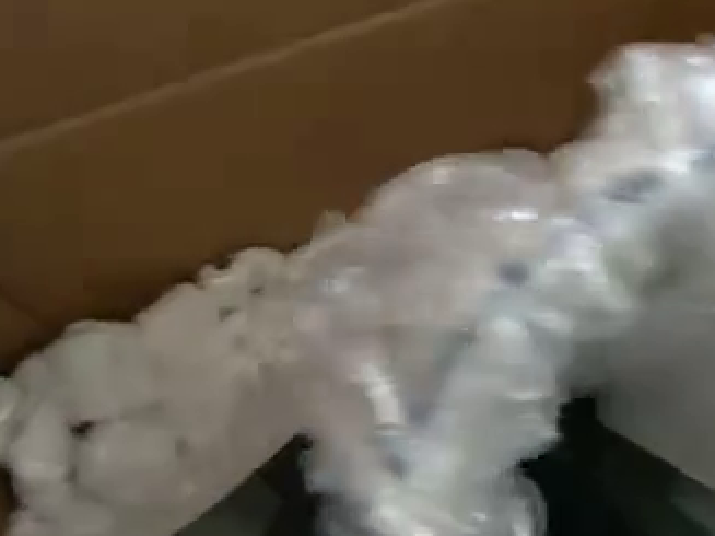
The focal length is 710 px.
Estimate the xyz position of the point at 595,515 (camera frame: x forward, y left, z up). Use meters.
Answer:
(0.071, -0.025, -0.026)

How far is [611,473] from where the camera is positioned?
72mm

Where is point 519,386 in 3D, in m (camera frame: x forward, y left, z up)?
(0.069, -0.016, -0.012)

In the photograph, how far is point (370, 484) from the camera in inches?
2.61

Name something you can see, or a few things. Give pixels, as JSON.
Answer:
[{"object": "bubble wrap", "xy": [431, 464]}]

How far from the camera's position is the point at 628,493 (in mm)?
68

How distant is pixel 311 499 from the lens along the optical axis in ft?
0.22

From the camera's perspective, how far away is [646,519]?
0.205ft

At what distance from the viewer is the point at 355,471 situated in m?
0.07

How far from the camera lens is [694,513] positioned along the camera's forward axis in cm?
6.3

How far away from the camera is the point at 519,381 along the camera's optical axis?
0.225 ft
